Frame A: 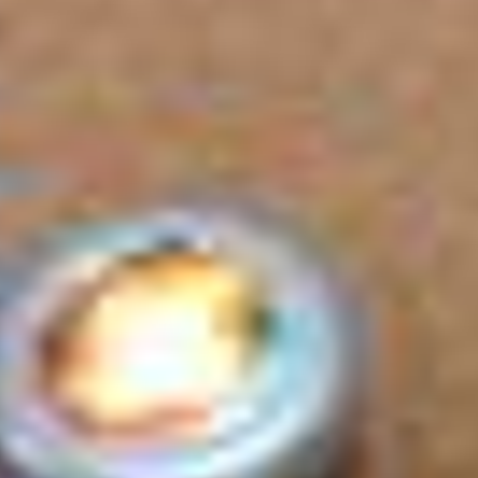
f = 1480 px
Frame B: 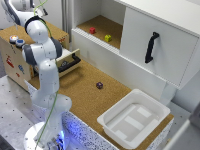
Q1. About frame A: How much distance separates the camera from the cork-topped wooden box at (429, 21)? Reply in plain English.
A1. The depth is 35.4 cm.

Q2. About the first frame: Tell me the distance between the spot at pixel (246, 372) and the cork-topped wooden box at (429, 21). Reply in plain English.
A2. That's roughly 13.5 cm.

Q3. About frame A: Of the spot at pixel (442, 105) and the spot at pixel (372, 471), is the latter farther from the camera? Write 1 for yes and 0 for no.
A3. 0

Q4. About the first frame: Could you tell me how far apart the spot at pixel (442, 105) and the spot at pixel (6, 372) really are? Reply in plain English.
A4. The distance is about 12.9 cm.

